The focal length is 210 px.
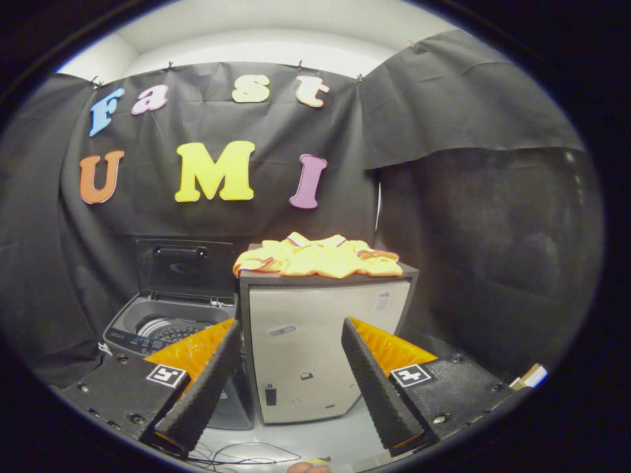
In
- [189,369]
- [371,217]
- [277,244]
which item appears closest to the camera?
[189,369]

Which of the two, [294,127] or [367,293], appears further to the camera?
[294,127]

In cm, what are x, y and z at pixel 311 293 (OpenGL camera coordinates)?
(-0.6, -12.7, -40.2)

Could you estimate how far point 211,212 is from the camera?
86.3cm

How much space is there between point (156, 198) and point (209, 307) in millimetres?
647

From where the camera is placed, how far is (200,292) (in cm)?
61.3

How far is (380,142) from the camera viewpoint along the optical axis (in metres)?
0.93

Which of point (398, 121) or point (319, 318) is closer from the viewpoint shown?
point (319, 318)

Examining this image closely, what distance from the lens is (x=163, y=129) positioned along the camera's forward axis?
0.69 meters

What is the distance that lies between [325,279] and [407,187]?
27.32 inches

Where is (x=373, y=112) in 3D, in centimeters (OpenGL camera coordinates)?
(33.7, 77.9, -93.4)

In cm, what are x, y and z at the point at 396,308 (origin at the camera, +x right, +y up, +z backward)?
(20.5, -20.1, -46.8)

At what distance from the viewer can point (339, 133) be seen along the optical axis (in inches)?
38.95

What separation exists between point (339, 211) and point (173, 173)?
831mm

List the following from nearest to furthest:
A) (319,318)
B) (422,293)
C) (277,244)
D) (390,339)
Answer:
(390,339) → (319,318) → (277,244) → (422,293)

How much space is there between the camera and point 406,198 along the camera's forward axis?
0.87 meters

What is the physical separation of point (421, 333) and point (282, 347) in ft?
2.14

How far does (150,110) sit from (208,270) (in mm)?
1019

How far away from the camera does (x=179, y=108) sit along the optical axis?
69.0 centimetres

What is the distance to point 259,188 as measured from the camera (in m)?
0.91

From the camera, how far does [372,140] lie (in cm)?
98.6

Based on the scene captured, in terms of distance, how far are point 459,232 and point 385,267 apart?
1.365 ft
